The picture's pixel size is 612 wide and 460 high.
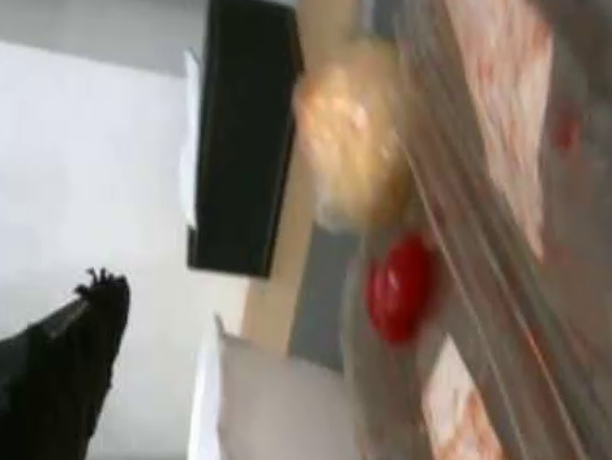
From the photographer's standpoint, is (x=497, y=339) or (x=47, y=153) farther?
(x=47, y=153)

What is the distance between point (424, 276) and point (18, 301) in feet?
2.45

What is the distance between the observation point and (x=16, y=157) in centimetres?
80.6

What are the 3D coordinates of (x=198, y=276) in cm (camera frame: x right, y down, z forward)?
(-15.1, 5.0, 91.3)

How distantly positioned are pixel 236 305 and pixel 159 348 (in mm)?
132

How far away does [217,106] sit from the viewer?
0.67 metres

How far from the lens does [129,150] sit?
2.708 feet

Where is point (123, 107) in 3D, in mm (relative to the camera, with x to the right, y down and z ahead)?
(-223, -111, 803)

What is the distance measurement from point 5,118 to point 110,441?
1.456 ft

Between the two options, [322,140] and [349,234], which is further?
[349,234]

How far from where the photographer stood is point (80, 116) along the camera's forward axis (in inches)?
31.45

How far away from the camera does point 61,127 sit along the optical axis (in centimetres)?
80.0

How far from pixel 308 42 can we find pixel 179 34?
0.975 feet

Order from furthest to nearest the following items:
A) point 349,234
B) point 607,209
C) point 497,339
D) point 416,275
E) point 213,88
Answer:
point 213,88 → point 349,234 → point 416,275 → point 497,339 → point 607,209

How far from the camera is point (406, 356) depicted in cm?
33.3

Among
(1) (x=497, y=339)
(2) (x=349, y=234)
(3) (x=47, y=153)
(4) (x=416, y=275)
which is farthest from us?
(3) (x=47, y=153)

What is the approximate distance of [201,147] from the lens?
69.0 cm

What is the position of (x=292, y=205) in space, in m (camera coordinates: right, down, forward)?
(-0.013, -0.018, 0.658)

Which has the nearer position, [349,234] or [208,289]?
[349,234]

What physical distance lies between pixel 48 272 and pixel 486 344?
75.7cm

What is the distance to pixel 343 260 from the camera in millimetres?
461

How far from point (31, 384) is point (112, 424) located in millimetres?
991

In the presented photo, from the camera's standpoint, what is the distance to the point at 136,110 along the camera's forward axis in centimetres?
80.6
